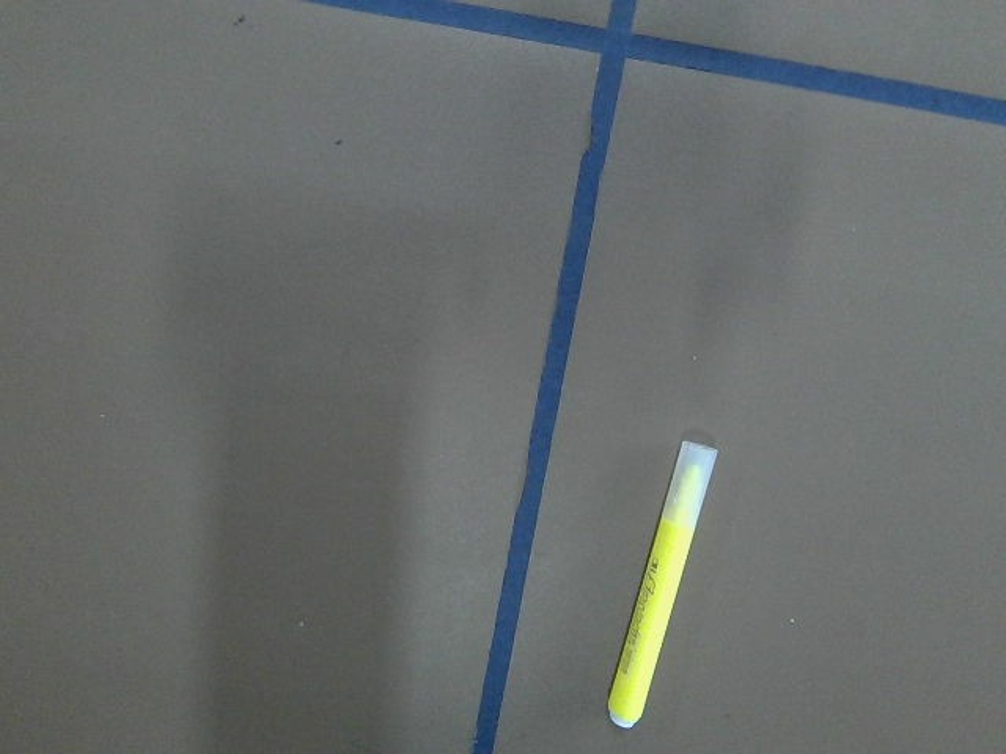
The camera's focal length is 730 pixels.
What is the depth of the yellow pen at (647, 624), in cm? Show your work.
Real size ≈ 13.4 cm
Opposite edges: (619, 724), (700, 445)
Size in pixels = √((700 − 619)² + (724 − 445)²) = 291 px
Distance from the camera = focal length × real size / size in pixels = 730 × 13.4 / 291 = 33.6 cm
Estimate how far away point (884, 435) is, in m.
0.32
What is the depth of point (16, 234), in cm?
32.0
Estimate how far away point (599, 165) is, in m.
0.31
